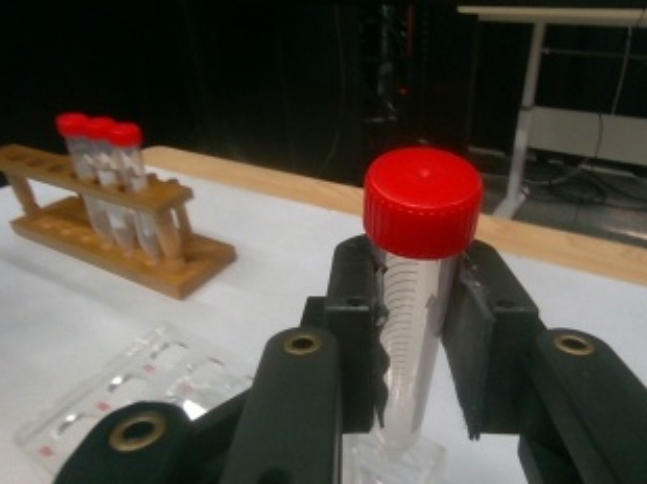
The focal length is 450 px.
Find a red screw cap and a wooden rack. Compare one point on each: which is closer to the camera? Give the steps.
Red screw cap: at (424, 188), depth ≈ 6.7 cm
Wooden rack: at (55, 224), depth ≈ 44.7 cm
Depths: 6.7 < 44.7
Answer: red screw cap
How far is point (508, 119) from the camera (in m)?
2.02
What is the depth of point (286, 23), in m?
1.44
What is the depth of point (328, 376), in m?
0.06
